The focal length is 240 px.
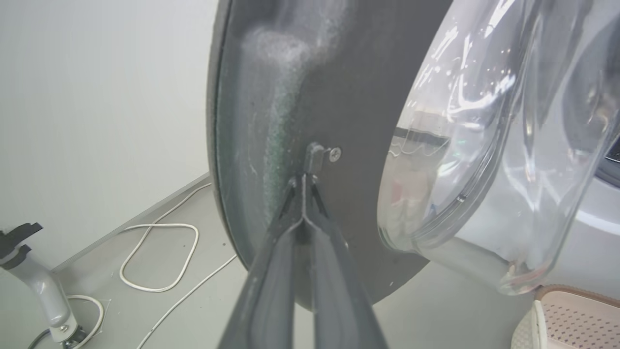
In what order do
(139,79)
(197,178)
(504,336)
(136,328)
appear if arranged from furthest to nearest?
(197,178) → (139,79) → (136,328) → (504,336)

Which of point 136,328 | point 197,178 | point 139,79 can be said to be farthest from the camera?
point 197,178

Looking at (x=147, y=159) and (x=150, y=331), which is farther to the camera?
(x=147, y=159)

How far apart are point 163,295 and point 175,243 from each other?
7.46 inches

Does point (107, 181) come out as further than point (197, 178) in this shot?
No

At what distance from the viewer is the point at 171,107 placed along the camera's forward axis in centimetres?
80.2

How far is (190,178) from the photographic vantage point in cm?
94.5

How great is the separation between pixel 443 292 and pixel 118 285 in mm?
912

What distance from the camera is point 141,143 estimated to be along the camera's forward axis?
77.1 cm

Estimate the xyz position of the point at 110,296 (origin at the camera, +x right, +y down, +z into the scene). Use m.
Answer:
(-0.573, 0.376, 0.657)

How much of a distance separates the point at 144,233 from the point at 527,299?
1162 millimetres

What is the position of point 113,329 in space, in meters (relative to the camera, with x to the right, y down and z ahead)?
(-0.504, 0.420, 0.580)

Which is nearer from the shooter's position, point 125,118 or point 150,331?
point 150,331

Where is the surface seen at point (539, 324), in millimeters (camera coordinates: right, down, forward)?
(376, 257, 358)

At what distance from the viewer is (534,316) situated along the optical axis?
1.248 ft

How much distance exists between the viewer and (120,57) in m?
0.647

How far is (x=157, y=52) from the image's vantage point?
71.0 cm

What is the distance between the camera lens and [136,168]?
0.787 meters

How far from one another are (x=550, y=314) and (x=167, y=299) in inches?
34.91

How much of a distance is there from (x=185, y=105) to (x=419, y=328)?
944 millimetres

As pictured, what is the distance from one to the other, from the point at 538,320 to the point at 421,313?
0.225 metres

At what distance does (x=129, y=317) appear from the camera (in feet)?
1.978

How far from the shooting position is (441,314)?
0.527m
